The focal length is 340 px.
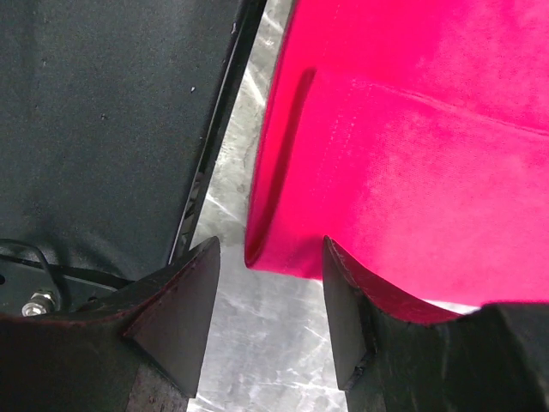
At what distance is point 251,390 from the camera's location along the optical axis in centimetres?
19.2

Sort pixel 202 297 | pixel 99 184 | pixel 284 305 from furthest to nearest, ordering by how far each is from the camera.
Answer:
pixel 284 305 > pixel 99 184 > pixel 202 297

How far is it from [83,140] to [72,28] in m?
0.040

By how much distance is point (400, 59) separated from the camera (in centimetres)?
13.1

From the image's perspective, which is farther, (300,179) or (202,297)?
(300,179)

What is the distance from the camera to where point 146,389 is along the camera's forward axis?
0.240ft

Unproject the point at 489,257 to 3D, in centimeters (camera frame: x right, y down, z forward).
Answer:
(10.5, 2.7, 16.9)

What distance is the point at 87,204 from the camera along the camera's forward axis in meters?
0.143

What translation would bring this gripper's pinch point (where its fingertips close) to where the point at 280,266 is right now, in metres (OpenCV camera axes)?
(0.005, 0.011, 0.010)

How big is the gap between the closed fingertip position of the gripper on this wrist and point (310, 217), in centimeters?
2.2

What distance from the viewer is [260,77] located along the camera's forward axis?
5.16 inches

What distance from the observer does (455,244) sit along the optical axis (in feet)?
0.539

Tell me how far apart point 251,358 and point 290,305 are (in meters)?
0.040

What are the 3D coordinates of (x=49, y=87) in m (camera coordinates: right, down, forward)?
(-0.087, -0.044, 0.125)

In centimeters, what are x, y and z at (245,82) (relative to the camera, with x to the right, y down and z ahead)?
(-1.4, -4.7, 13.1)

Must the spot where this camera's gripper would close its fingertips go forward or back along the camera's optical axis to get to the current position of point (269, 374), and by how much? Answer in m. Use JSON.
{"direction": "forward", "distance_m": 0.040}

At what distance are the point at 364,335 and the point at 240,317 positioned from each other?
112 mm

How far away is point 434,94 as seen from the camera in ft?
0.449

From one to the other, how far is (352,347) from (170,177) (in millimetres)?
99

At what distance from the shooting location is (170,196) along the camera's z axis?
145 mm

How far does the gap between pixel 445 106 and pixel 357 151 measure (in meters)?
0.040

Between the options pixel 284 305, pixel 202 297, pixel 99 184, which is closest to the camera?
pixel 202 297

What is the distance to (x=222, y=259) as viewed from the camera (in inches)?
6.28

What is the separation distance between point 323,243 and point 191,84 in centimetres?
8.5

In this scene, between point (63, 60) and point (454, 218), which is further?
point (454, 218)

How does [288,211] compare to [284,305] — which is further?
[284,305]

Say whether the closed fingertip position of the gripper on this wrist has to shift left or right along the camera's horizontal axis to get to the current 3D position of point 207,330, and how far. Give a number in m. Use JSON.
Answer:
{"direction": "left", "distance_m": 0.022}
